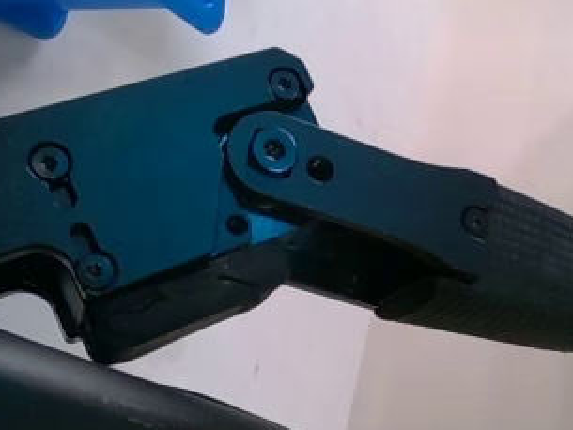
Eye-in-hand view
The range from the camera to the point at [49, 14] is 26.8 cm.
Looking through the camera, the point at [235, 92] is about 8.9 cm away.
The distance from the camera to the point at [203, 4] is 23.9 cm.
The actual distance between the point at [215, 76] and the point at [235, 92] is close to 0.3 cm.
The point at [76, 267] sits 7.8 cm from the camera.
